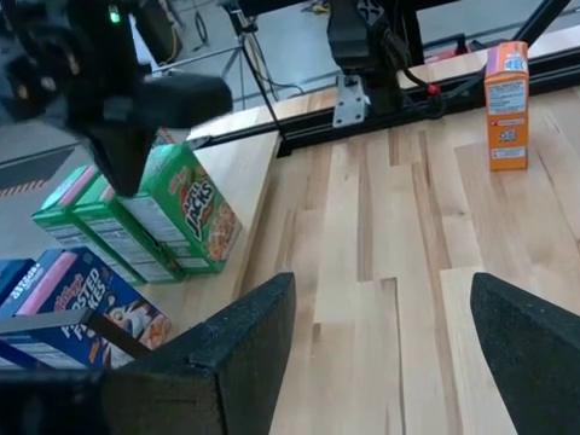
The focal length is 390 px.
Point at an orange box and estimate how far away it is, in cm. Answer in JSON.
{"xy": [508, 56], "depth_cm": 41.2}
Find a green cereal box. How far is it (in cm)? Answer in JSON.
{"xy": [178, 206], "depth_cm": 36.6}
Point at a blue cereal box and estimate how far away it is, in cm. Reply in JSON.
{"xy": [83, 285], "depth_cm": 30.1}
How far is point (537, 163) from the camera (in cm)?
46.4
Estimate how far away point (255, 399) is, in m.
0.075
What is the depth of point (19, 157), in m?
3.332
